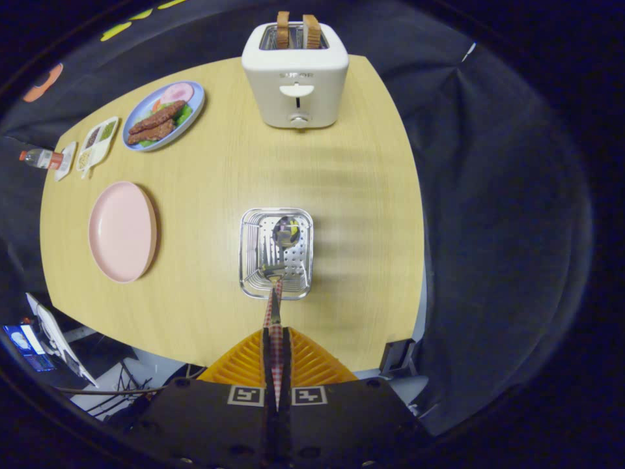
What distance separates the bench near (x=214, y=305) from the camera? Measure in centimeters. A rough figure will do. I'd estimate 30 cm.
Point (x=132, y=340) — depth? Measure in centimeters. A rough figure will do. Close to 29 cm.
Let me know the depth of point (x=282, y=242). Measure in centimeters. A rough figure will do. About 30 cm.
